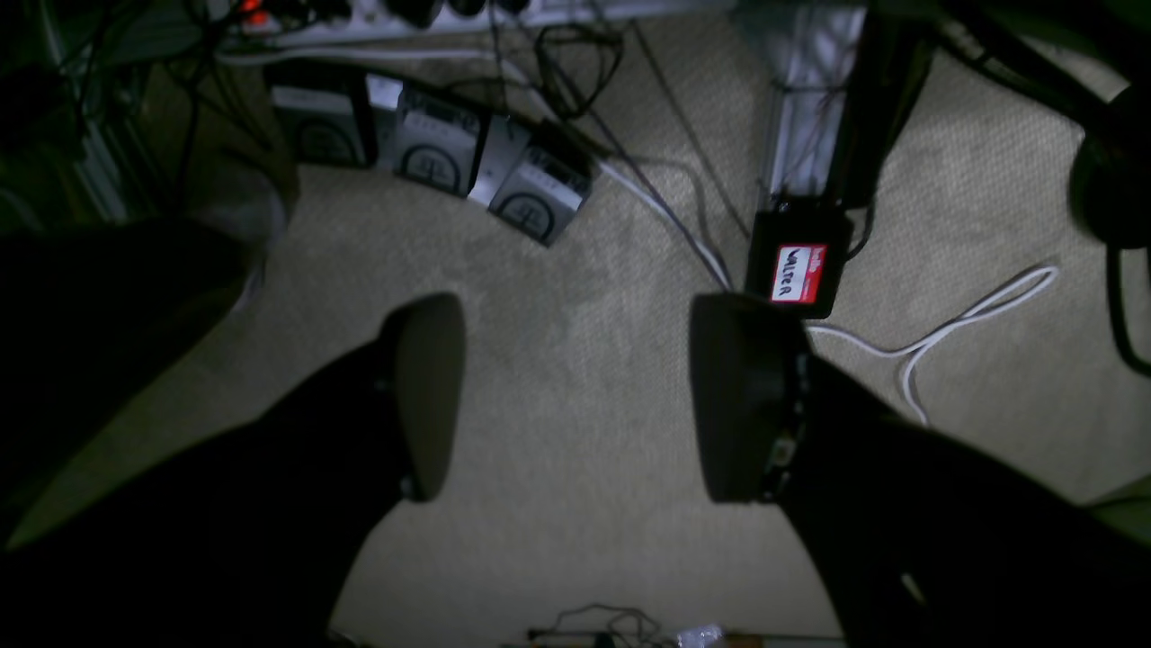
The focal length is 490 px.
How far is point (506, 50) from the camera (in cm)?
44.8
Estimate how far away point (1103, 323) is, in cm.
55.4
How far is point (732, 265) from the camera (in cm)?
55.6
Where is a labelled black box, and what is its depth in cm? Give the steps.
Location: (798, 271)
Edges: (751, 245), (844, 266)
Apparent size = sqrt((844 - 751)**2 + (266 - 245)**2) = 95 px
Actual size ~ 9.2 cm
Depth = focal length * actual size / apparent size = 490 * 9.2 / 95 = 47.5 cm
